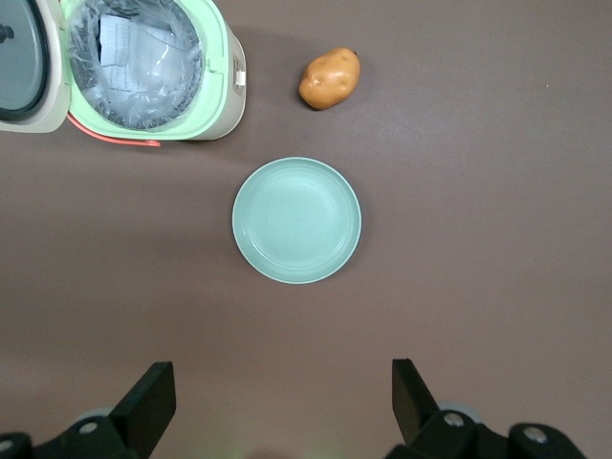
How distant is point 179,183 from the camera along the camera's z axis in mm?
583

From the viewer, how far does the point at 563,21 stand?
0.52 m

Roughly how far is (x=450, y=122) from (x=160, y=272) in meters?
0.52

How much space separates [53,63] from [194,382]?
531 millimetres

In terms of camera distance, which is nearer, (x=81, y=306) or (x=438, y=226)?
(x=438, y=226)

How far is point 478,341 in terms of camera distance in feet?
2.06

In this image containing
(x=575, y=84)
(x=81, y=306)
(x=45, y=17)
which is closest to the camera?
(x=45, y=17)

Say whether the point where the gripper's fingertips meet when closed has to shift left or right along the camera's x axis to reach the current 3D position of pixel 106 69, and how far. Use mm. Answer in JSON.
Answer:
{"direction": "left", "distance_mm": 199}

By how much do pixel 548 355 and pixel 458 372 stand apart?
15.6 cm

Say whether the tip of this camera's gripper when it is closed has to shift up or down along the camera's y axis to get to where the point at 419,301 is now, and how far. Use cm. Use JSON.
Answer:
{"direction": "down", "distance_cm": 6.6}

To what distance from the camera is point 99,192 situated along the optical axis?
0.59 metres

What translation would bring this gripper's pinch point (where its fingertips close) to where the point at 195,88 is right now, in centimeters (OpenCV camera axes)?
(-11.1, -20.3, 23.1)

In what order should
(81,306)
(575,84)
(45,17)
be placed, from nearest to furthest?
1. (45,17)
2. (575,84)
3. (81,306)

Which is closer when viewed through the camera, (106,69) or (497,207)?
(106,69)

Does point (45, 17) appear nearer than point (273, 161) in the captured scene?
Yes

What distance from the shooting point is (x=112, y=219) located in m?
0.60

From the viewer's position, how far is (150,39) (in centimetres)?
36.3

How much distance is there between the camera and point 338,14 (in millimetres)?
527

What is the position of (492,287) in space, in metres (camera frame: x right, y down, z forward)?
(0.302, 0.095, 0.607)

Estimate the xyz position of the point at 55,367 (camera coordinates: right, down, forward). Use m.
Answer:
(-0.459, 0.248, 0.658)

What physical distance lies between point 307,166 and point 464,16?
0.31 metres

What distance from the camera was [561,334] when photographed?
62.1 centimetres

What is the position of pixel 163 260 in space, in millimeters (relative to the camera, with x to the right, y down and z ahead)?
(-245, 51, 611)

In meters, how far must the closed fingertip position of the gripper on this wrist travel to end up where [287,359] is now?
0.52

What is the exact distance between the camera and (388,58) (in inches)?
21.17

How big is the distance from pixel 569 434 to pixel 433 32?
731 millimetres

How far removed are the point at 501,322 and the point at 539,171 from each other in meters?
0.26
